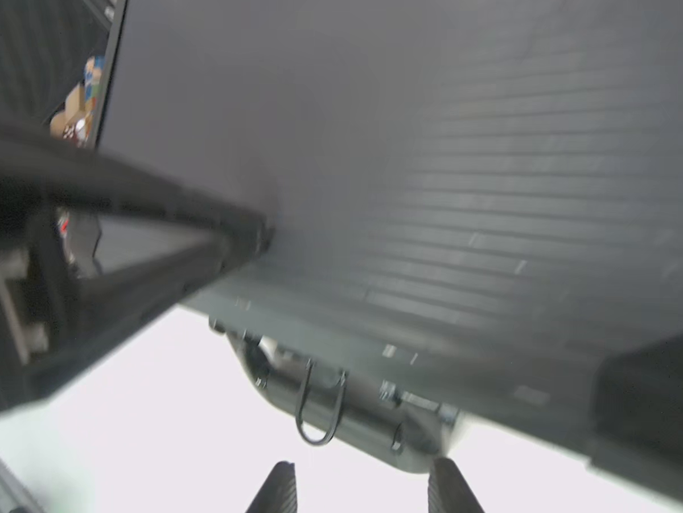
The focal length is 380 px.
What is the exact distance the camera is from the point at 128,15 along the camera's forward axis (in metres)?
0.233

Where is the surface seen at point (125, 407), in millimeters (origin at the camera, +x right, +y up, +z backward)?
(-186, -121, -323)

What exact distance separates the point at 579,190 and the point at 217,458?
0.263m

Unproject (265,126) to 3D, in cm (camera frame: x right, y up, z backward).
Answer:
(-3.1, 4.9, -15.3)

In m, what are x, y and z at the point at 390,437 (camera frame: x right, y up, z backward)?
(0.024, -0.084, -0.193)

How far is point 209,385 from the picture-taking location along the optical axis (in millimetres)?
274

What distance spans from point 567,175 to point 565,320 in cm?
3.4

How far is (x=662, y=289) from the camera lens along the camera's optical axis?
0.286 ft

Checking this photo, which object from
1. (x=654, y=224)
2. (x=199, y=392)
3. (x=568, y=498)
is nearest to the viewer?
(x=654, y=224)

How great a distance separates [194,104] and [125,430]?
10.81 inches

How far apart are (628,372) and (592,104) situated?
6.1 cm

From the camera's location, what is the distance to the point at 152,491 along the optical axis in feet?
0.970

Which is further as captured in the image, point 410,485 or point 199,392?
point 199,392

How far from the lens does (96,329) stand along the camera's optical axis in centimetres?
11.0

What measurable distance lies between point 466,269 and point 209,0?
6.98 inches

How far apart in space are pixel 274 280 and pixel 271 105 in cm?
6.7

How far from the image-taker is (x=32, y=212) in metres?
0.087

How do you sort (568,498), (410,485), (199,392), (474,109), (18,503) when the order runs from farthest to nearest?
(18,503) > (199,392) > (410,485) > (568,498) > (474,109)

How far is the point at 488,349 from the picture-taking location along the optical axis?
10.3 cm

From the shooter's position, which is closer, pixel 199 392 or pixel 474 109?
pixel 474 109

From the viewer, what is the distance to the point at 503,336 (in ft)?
0.333

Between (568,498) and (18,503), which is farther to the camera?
(18,503)

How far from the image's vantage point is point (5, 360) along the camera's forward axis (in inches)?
3.67
